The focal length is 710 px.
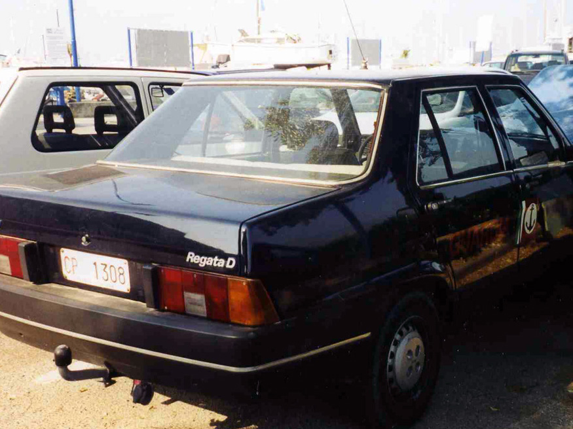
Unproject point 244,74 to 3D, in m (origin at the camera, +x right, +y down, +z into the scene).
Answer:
(-0.24, -0.80, 4.11)

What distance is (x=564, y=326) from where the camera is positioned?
4.90 m

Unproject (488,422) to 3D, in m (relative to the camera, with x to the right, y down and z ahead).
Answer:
(1.01, 1.04, 3.54)

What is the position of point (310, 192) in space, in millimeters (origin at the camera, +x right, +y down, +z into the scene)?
(105, -95, 3081)

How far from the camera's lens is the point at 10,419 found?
365cm

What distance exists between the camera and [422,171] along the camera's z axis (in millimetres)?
3475

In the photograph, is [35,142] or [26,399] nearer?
[26,399]

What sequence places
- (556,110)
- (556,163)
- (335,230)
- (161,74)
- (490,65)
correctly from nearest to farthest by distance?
1. (335,230)
2. (556,163)
3. (161,74)
4. (556,110)
5. (490,65)

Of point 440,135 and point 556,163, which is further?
point 556,163

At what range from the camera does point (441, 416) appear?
11.8 feet

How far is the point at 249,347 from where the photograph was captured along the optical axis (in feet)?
8.70

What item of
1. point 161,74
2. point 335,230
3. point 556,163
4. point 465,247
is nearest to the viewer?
point 335,230

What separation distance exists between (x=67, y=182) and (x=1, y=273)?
21.1 inches

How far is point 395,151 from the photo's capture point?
334 centimetres

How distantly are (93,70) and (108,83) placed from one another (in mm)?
160

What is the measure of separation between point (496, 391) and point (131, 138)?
2.49 m

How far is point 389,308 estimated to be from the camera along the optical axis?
3182 millimetres

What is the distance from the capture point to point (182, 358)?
2756mm

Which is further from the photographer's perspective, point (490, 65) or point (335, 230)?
point (490, 65)

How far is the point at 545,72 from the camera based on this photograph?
368 inches

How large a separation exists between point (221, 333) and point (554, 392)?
7.10ft

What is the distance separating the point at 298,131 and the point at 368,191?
2.17ft

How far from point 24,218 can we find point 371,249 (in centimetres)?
158
